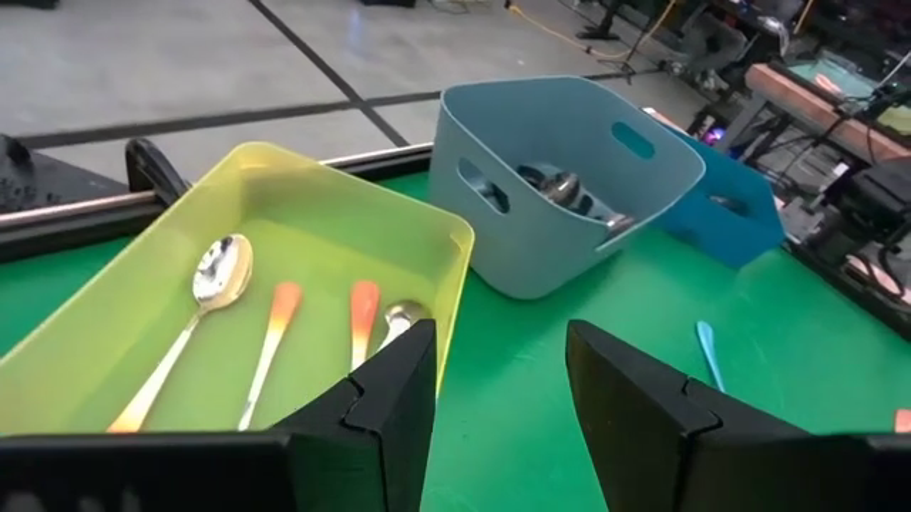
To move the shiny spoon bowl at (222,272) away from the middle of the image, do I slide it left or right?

Left.

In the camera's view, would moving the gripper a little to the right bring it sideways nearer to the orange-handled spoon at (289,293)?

No.

